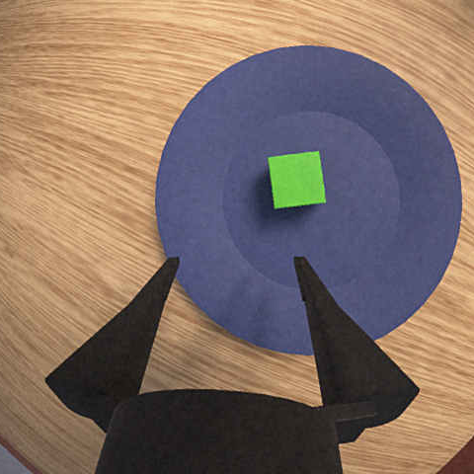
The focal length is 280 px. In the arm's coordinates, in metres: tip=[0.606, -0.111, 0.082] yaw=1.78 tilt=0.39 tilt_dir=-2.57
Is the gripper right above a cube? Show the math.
Cube: pixel (296, 180)
Where the gripper would land: (251, 242)
Error right in the picture ~ 0.034 m
Error up in the picture ~ 0.047 m
Picture right, in the arm's axes = (cos(yaw), sin(yaw)) = (cos(1.78), sin(1.78)) = (-0.208, 0.978)
Picture up, in the arm's axes = (-sin(yaw), cos(yaw)) = (-0.978, -0.208)
Move = error right * picture right + error up * picture up = 0.034 * (-0.208, 0.978) + 0.047 * (-0.978, -0.208) = (-0.053, 0.023) m
New position = tip + move = (0.606, -0.111) + (-0.053, 0.023) = (0.553, -0.088) m
Distance to move = sqrt((-0.053)**2 + 0.023**2) = 0.058 m
Lined up (within 0.02 m)? 0.058 >= 0.02, so no
